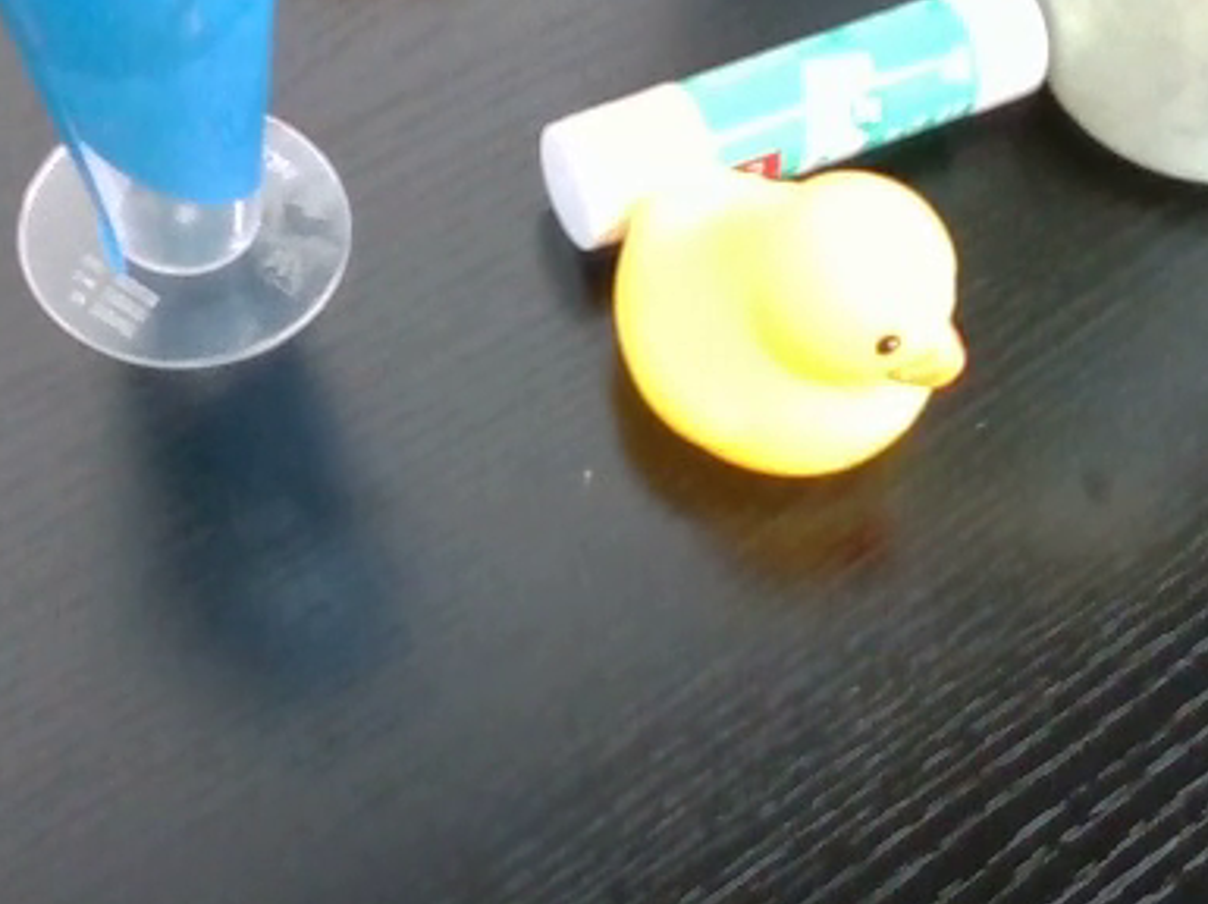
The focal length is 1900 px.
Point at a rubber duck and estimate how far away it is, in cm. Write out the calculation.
Position in the image: (782, 312)
Edge pixels: (619, 323), (952, 323)
Size in pixels = 952 − 619 = 333 px
Real size ≈ 5.1 cm
Distance = focal length × real size ÷ size in pixels = 1900 × 5.1 ÷ 333 = 29.1 cm
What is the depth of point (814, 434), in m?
0.277
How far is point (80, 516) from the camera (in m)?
0.279
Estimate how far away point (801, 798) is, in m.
0.263
